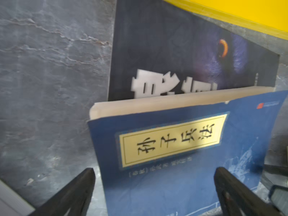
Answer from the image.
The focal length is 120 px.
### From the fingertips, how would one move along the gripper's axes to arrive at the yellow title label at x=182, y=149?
right: 2.8 centimetres, up: 1.0 centimetres, forward: 1.6 centimetres

